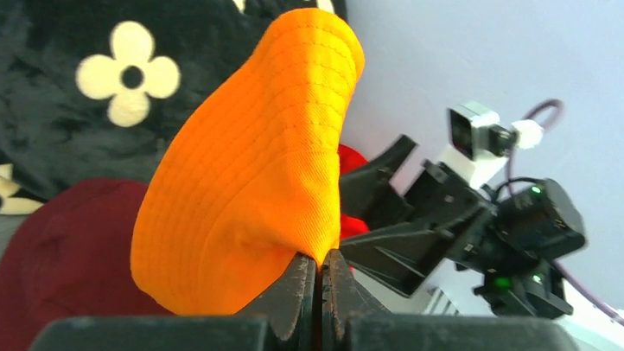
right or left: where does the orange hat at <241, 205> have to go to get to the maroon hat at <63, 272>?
left

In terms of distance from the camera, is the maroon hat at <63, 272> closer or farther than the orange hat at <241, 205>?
farther

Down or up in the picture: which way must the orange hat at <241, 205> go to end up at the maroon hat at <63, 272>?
down

